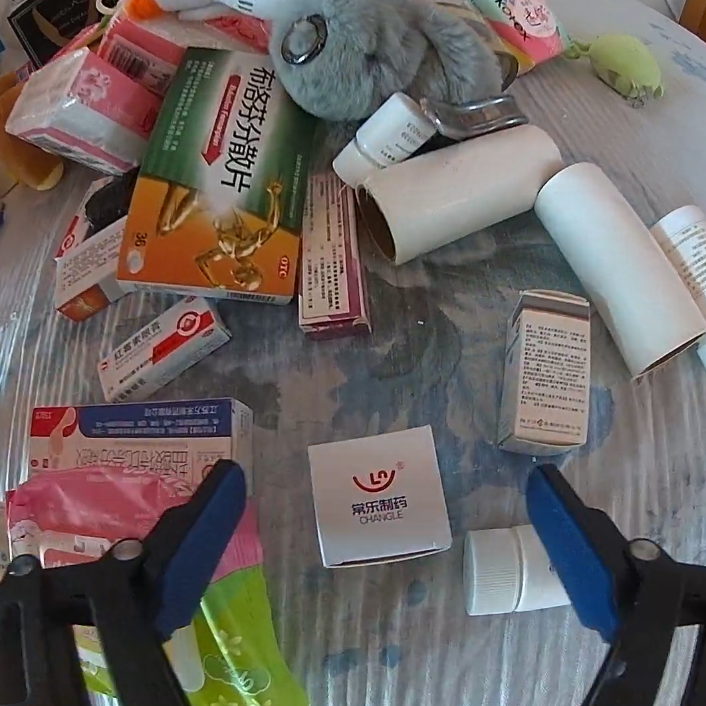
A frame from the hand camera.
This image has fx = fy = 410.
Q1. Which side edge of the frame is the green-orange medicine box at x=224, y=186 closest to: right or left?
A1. left

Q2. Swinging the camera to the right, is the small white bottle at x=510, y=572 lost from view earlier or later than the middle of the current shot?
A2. later

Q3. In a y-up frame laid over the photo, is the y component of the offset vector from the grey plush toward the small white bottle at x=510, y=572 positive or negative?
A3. negative

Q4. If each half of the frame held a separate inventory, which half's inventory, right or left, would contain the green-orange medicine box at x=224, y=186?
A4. left

